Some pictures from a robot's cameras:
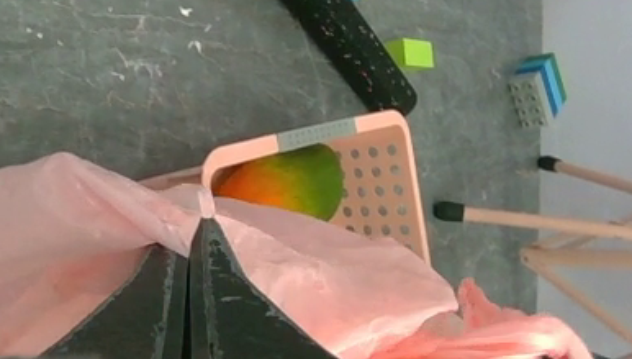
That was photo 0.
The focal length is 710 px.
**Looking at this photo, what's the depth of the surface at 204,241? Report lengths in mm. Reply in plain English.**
126 millimeters.

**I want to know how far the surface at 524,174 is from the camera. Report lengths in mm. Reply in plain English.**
Close to 902 millimeters.

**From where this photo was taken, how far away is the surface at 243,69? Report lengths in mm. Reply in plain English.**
Its depth is about 516 millimeters.

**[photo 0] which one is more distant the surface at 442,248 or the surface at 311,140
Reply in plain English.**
The surface at 442,248, I'd say.

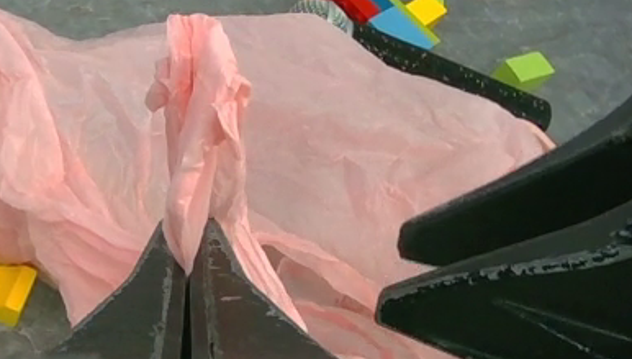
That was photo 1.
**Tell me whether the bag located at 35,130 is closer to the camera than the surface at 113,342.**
No.

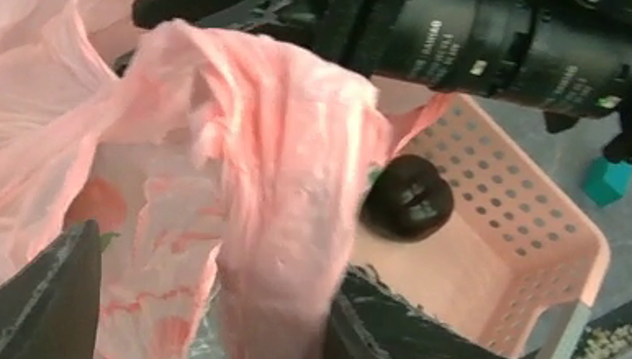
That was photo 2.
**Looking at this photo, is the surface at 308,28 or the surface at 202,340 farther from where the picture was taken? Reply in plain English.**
I think the surface at 202,340.

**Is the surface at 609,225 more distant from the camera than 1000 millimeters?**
No.

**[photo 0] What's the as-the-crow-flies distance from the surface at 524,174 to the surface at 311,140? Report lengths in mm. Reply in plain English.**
It's about 527 millimeters.

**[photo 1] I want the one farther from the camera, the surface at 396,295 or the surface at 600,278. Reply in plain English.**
That's the surface at 396,295.

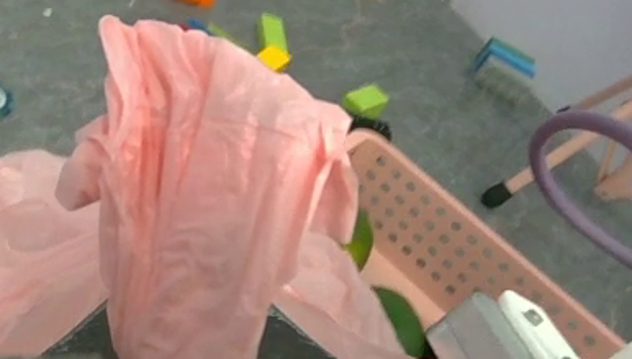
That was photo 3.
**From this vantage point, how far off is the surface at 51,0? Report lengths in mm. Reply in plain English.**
About 637 millimeters from the camera.

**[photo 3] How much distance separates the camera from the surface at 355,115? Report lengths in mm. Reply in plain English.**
Maybe 714 millimeters.

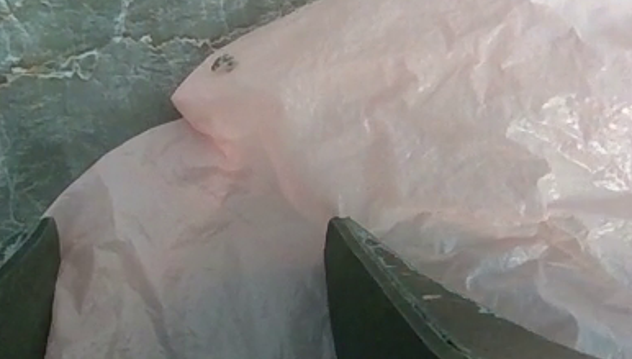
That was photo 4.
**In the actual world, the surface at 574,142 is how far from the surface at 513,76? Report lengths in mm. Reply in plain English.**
Estimated: 19 millimeters.

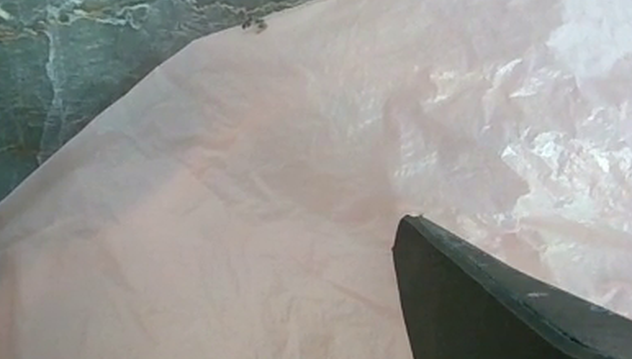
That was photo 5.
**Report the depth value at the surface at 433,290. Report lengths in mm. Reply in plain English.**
It's 132 millimeters away.

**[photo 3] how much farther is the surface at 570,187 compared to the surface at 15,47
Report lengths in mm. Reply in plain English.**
The surface at 570,187 sits 271 millimeters further back.

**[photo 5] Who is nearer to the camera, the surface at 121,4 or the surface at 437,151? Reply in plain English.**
I'd say the surface at 121,4.

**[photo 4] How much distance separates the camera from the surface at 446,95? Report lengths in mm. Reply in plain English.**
I'd estimate 163 millimeters.

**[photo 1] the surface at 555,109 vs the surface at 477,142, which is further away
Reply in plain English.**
The surface at 555,109 is farther.

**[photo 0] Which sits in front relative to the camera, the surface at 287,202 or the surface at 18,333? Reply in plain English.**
That would be the surface at 18,333.

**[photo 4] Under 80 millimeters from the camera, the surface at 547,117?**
No.

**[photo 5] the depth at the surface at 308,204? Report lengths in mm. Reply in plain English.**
About 187 millimeters from the camera.

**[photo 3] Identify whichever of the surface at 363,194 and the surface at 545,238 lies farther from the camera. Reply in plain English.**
The surface at 545,238 lies farther out.

